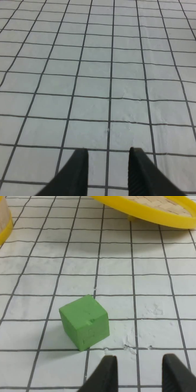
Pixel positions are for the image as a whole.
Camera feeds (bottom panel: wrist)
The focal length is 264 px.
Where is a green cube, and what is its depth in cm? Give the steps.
Location: (85, 321)
Edge pixels: (73, 301), (98, 342)
Size in the image = √((98 − 73)² + (342 − 301)²) = 48 px
Actual size ≈ 4.8 cm
Depth = focal length × actual size ÷ size in the image = 264 × 4.8 ÷ 48 = 26.4 cm
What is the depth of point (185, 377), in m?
0.092
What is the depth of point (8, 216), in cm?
41.8
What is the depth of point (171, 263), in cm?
37.7
